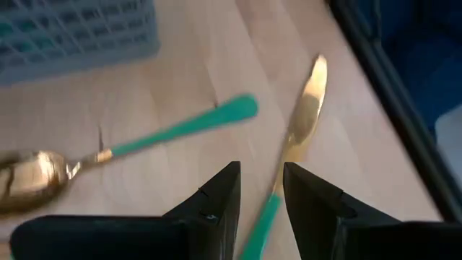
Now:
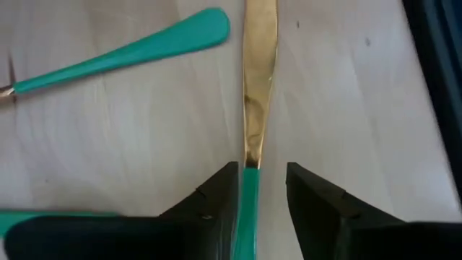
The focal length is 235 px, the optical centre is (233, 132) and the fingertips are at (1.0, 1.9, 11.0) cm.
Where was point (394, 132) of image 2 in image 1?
[378, 170]
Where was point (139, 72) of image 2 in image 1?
[190, 140]
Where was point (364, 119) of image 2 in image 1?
[354, 162]
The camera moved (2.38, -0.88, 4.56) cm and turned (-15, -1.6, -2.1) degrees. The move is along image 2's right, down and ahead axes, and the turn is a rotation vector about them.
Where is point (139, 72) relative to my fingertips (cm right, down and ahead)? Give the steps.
In image 1: (190, 140)
Lens distortion: small
With the camera's turn undone = (190, 140) rotated by (15, 1.6, 2.1) degrees = (197, 76)
Parallax in x = 197 - 139 = 58 px
Pixels from centre = 197 - 233 = -36 px
Depth = (focal length * move right - pixels from centre * move ahead) / parallax = (235 * 2.38 - (-36) * 4.56) / 58 = (559.3 - (-164.16)) / 58 = 723.46 / 58 = 12.5 cm
Right of the camera = (x - centre x) * depth / focal length = (139 - 233) * 12.5 / 235 = -5.0 cm
Down from the camera = (y - centre y) * depth / focal length = (72 - 132) * 12.5 / 235 = -3.2 cm
From the fingertips = (right, down, depth) - fingertips = (-5.0, -3.2, 12.5) - (1.0, 1.9, 11.0) = (-6.0, -5.1, 1.5) cm
Between the fingers? no
